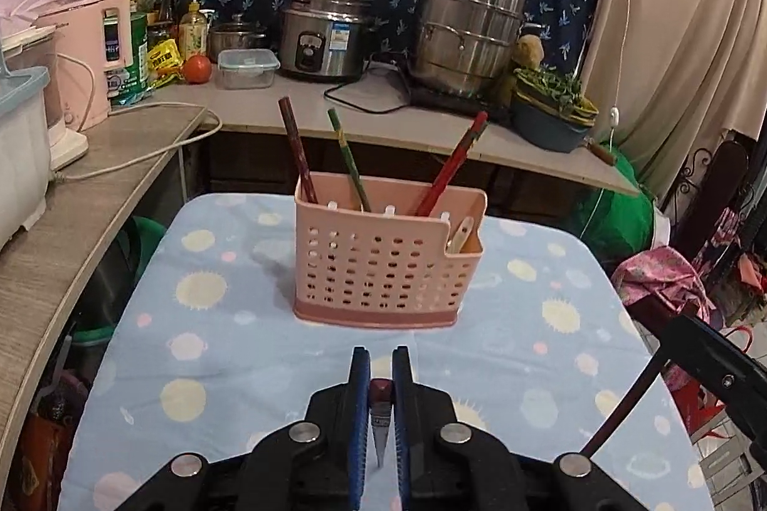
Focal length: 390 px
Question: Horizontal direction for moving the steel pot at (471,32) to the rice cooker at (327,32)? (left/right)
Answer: left

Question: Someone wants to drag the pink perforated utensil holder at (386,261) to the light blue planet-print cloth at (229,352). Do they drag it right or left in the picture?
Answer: left

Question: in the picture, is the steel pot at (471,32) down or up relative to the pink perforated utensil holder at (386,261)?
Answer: up

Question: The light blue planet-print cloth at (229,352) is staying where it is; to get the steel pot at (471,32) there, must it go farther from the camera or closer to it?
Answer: closer

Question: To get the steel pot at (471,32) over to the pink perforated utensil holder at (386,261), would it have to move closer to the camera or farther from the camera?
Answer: closer

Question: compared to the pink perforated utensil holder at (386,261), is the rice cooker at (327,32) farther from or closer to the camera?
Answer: farther

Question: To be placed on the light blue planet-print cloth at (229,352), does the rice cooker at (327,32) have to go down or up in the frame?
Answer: down

